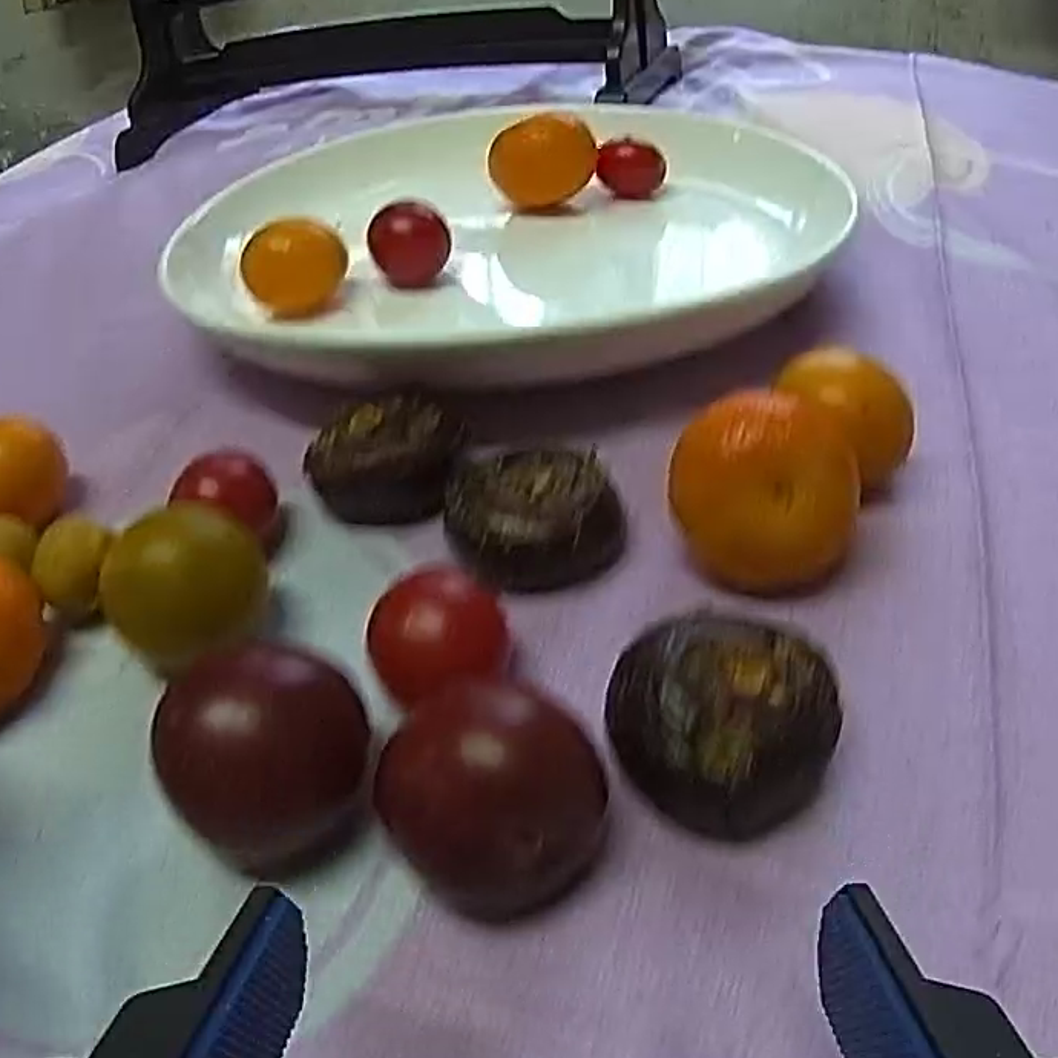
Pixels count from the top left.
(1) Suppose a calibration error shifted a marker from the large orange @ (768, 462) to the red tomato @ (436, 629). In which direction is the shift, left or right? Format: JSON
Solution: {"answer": "left"}
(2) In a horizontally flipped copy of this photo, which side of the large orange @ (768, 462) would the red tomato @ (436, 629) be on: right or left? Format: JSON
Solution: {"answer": "right"}
